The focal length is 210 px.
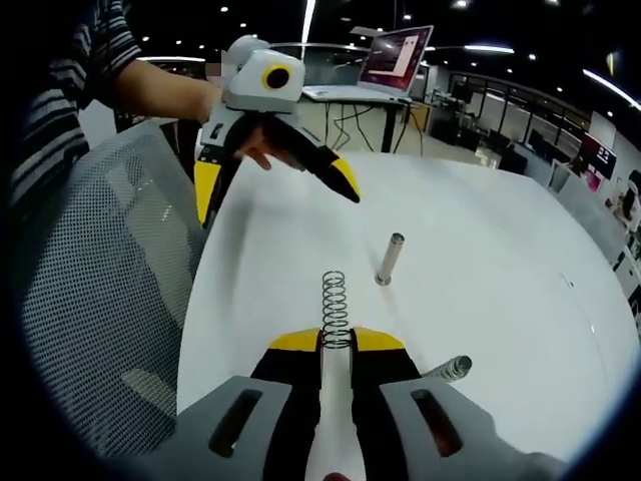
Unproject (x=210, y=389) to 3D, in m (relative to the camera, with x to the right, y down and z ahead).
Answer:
(-0.091, 0.117, 0.113)

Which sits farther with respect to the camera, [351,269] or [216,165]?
[351,269]

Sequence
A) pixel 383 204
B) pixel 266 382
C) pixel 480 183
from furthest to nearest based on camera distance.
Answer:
pixel 480 183 > pixel 383 204 > pixel 266 382

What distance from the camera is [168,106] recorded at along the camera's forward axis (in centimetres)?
17.6

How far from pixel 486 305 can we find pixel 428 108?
194.30 inches

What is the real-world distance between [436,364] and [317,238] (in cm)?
18.5

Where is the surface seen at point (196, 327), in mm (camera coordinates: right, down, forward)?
(-118, 81, 152)

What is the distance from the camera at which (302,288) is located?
197 millimetres

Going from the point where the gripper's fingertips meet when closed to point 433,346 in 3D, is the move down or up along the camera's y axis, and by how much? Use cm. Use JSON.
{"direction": "down", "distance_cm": 3.4}

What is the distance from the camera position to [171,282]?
17.9cm

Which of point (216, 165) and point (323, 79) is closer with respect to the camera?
point (216, 165)

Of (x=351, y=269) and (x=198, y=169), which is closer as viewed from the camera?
(x=198, y=169)

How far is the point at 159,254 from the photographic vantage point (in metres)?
0.174

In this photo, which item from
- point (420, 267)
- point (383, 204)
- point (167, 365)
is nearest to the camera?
point (167, 365)

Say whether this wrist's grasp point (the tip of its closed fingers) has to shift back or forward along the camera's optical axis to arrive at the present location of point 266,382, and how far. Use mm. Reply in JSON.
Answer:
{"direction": "back", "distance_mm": 70}

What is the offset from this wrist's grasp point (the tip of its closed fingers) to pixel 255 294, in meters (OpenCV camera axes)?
(-0.072, -0.008, 0.061)

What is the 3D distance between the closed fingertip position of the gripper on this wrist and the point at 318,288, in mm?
75

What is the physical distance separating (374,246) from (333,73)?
17.472ft

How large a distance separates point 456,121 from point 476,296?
5013 mm

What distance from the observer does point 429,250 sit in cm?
24.5

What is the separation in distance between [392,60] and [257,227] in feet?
2.048

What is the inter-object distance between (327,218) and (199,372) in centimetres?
23.2

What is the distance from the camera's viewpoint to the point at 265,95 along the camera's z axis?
0.548ft

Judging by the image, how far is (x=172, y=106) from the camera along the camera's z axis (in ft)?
0.584

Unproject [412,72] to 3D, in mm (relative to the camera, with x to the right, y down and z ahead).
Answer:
(213, -418, 387)

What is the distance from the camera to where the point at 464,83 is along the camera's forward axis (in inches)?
127.42

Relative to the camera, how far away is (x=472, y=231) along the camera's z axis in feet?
0.922
